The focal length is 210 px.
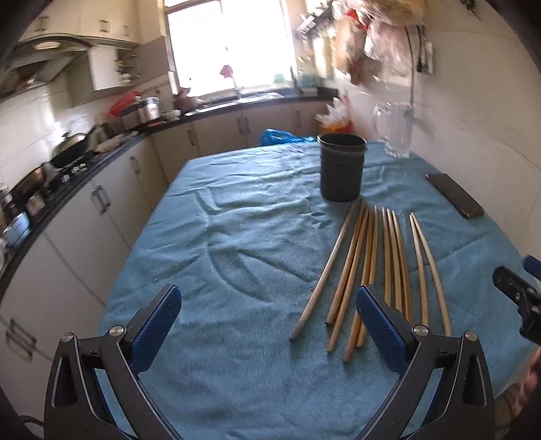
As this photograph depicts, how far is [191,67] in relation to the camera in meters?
1.485

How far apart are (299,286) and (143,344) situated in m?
0.181

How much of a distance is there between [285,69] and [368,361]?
215.0 centimetres

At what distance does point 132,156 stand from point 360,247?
4.529 feet

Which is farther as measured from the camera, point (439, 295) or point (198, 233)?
point (198, 233)

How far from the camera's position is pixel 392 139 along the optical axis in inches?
18.53

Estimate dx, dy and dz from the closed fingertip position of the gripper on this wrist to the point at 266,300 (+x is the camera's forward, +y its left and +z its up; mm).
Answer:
(82, 3, -45)

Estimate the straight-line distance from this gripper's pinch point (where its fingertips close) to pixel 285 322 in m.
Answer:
0.086

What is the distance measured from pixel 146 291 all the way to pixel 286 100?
1.430 metres

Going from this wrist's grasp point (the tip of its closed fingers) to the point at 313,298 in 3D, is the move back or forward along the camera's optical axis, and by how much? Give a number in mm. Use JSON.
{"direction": "forward", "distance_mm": 71}

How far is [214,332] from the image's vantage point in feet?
0.610

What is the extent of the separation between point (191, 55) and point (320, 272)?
87.30 inches

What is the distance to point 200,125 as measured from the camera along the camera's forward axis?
1316 millimetres

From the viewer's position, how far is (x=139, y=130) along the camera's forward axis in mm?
1221

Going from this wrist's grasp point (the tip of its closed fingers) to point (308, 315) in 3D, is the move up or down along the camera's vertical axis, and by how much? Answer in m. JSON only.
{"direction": "down", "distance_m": 0.054}

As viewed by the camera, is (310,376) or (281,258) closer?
(310,376)

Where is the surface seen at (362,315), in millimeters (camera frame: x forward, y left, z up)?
(98, -51, -49)

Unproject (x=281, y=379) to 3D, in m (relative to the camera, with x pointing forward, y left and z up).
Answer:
(0.143, -0.011, -0.132)

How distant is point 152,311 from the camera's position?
0.079m

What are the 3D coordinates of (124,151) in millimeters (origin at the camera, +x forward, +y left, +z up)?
(986, 882, 450)

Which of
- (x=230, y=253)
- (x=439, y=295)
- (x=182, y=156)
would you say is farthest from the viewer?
(x=182, y=156)

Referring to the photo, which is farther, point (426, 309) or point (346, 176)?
point (346, 176)

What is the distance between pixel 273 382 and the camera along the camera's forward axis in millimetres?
142

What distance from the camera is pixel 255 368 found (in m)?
0.154

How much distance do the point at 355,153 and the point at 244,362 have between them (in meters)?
0.302

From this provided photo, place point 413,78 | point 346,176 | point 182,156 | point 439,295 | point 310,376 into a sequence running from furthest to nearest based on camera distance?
1. point 182,156
2. point 413,78
3. point 346,176
4. point 439,295
5. point 310,376

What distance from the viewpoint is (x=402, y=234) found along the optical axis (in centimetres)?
26.0
